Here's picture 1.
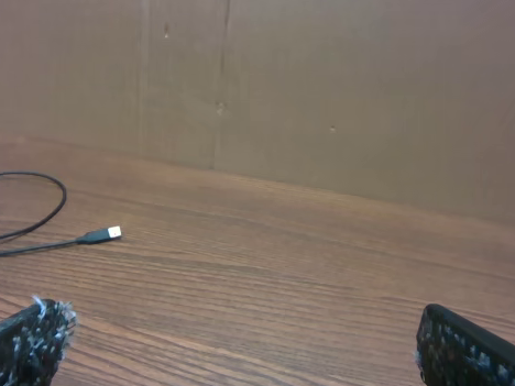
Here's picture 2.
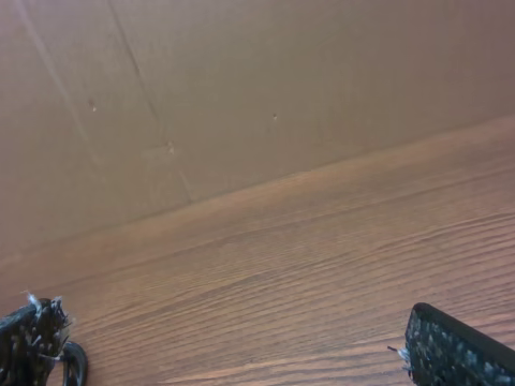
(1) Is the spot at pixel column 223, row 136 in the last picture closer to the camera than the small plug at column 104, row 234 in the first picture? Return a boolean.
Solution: false
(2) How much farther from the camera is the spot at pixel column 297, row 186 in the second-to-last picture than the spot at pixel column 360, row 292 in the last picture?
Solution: 28.7 cm
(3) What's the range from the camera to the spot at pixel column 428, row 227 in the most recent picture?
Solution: around 40.1 cm
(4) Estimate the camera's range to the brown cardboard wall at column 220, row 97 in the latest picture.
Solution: around 57.9 cm
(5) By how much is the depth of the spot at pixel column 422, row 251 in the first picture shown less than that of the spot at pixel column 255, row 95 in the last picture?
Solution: 8.8 cm
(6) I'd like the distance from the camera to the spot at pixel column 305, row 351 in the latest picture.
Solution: around 30.5 cm
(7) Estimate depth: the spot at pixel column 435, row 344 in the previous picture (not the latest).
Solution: around 8.8 cm
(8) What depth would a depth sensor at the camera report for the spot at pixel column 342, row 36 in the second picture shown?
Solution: around 54.3 cm
